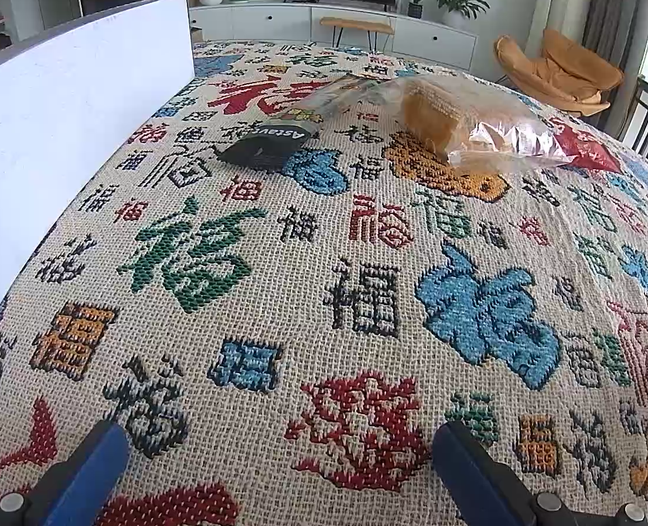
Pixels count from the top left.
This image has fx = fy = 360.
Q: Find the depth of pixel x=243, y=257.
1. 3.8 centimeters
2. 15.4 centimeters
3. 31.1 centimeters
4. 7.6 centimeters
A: 2
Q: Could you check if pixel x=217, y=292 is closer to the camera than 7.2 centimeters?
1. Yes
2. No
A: 2
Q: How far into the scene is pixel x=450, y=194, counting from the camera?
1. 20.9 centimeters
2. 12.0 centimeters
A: 1
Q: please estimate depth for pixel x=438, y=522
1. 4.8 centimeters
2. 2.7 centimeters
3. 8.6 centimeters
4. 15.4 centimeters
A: 3
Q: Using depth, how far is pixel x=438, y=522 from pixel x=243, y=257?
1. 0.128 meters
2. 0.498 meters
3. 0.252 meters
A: 1
